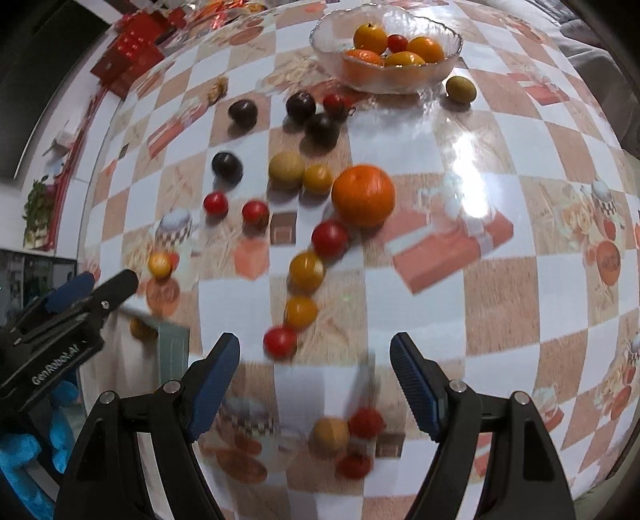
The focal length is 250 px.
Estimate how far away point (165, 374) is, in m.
0.156
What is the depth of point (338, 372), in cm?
15.5
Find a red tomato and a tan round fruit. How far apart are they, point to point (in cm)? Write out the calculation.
Red tomato: pixel (330, 237), depth ≈ 14.5 cm
Tan round fruit: pixel (285, 165), depth ≈ 15.4 cm
Gap across the image ≈ 5.9 cm
Depth gap = 15.4 − 14.5 = 0.9 cm
Straight-line distance = √(gap across the image² + depth gap²) = √(5.9² + 0.9²) = 6.0 cm
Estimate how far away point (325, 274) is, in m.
0.163
